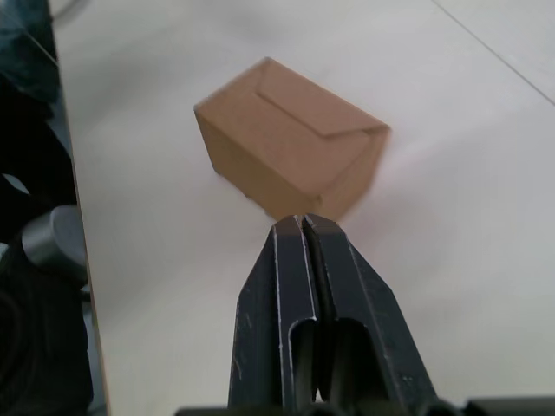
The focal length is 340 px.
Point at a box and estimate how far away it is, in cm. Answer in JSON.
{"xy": [297, 147], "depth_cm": 19.7}
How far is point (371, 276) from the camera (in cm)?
6.8
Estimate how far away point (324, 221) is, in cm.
8.3
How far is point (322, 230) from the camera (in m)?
0.078
